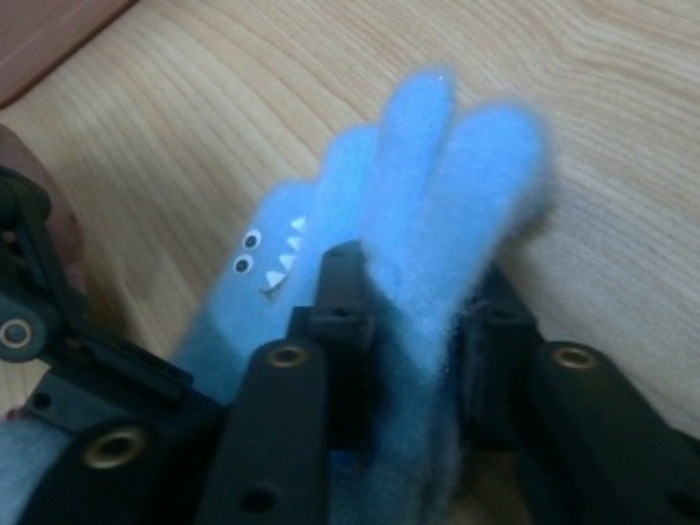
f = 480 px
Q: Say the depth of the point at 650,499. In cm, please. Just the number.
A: 4.4
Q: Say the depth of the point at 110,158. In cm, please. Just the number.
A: 17.8
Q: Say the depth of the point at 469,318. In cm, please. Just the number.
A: 7.9
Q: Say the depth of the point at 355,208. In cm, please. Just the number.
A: 10.3
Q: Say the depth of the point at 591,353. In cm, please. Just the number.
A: 6.9
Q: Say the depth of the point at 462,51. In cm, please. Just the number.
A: 14.2
